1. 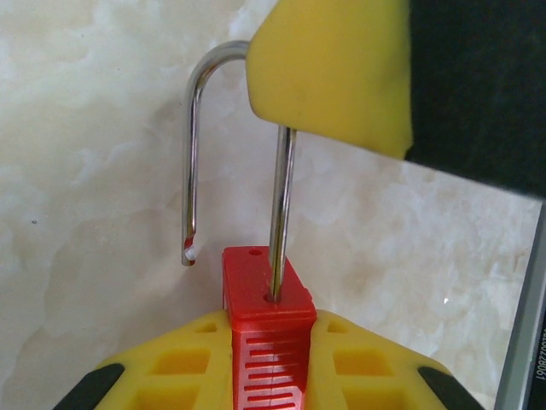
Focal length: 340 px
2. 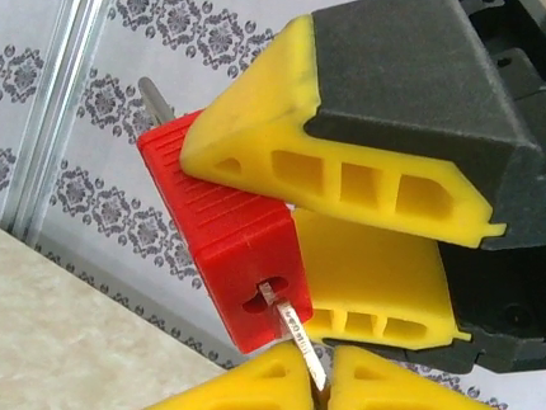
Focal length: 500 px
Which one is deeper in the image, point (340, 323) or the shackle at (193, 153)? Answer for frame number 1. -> shackle at (193, 153)
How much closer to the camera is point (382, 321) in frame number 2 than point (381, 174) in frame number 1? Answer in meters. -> 0.064
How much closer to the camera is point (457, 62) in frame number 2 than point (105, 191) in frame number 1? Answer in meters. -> 0.024
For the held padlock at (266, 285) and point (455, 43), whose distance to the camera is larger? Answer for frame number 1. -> held padlock at (266, 285)
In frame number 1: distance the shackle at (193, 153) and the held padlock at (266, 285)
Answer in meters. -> 0.048
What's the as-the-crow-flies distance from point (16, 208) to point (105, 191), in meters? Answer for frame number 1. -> 0.024
